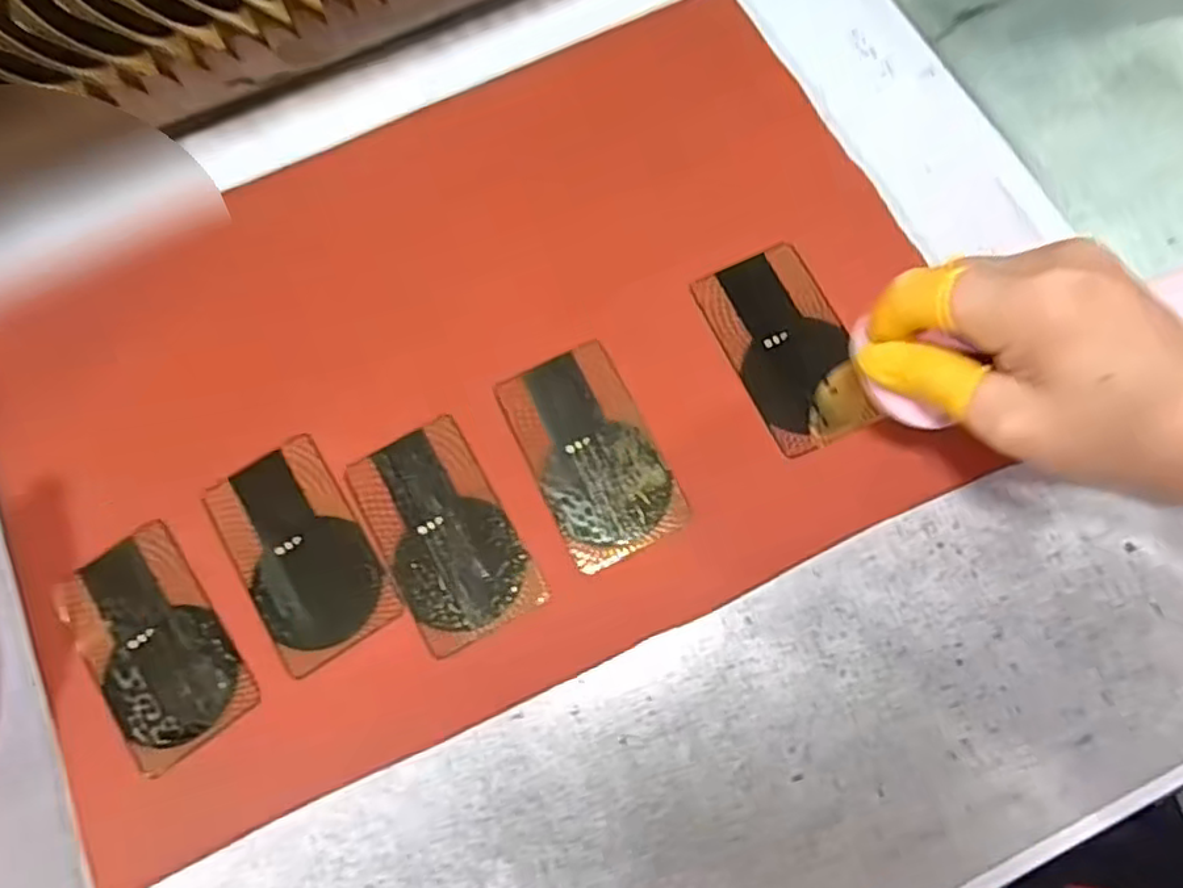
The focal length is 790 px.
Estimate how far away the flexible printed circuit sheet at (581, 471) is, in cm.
31.2
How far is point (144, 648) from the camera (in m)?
0.296
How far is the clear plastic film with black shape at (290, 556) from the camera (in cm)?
30.7
